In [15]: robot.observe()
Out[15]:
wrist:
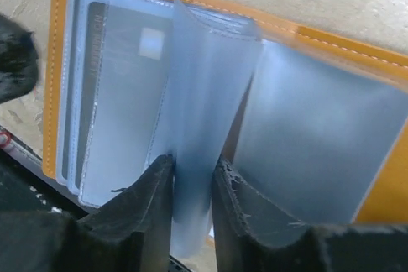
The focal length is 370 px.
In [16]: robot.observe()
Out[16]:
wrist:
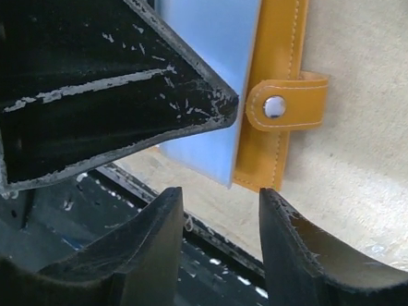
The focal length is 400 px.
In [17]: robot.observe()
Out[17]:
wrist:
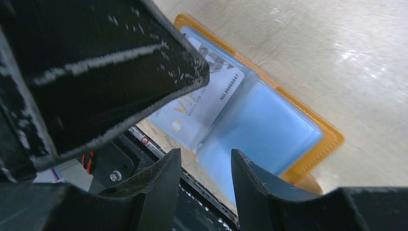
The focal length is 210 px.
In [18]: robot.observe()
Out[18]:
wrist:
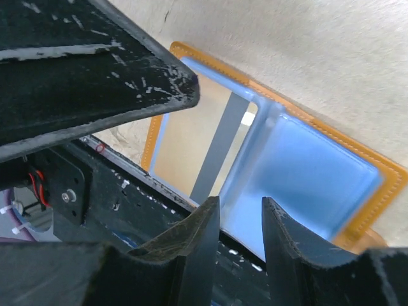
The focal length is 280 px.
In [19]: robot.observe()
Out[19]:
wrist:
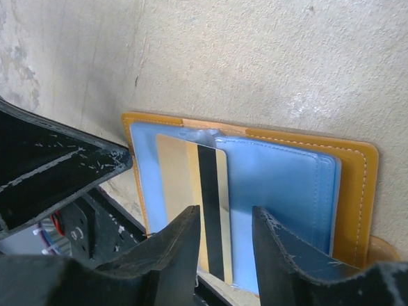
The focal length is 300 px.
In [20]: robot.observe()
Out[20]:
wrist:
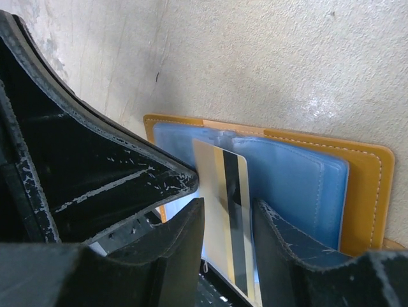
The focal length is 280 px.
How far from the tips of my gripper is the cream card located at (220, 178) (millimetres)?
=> 18
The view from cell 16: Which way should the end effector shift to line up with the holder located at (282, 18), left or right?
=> right
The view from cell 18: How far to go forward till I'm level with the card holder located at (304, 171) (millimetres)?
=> 17
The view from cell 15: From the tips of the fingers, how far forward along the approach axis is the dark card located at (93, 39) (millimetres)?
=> 35
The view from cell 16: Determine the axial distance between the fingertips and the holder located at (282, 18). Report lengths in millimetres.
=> 72
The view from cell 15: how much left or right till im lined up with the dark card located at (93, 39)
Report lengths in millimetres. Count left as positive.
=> 39
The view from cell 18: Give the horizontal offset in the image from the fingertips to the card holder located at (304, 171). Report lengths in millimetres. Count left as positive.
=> -36
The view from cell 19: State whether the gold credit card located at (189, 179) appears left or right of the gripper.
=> left
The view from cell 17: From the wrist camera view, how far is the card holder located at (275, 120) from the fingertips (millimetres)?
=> 57
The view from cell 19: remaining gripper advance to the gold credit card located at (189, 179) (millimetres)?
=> 30
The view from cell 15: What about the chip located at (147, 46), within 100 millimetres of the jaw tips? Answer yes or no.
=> yes
